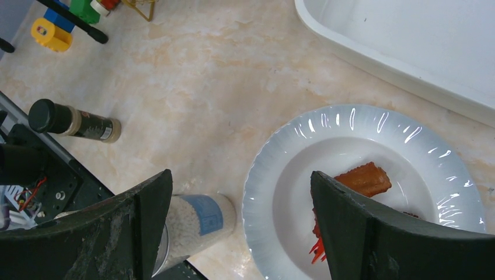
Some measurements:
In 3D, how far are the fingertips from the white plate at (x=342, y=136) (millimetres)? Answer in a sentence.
The gap between the jaw tips and the white plate at (x=342, y=136) is about 150mm.
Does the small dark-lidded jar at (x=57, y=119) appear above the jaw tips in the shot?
Yes.
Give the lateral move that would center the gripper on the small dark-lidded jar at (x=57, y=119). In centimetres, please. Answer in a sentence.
The lateral move that lines the hand up with the small dark-lidded jar at (x=57, y=119) is 22.0cm to the left.
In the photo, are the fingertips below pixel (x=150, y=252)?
No.
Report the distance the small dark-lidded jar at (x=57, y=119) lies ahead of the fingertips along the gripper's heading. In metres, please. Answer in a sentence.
In the pointing direction, the distance still to close between the jaws and the small dark-lidded jar at (x=57, y=119) is 0.130m.
